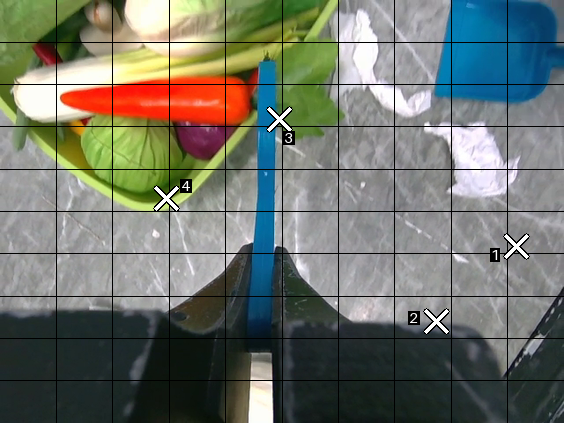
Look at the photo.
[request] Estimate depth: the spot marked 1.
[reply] 394 millimeters
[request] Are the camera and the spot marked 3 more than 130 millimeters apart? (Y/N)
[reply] Y
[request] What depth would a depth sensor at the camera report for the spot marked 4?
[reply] 377 millimeters
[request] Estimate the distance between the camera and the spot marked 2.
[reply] 398 millimeters
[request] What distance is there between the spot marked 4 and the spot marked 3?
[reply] 152 millimeters
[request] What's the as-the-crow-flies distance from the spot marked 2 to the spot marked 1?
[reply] 127 millimeters
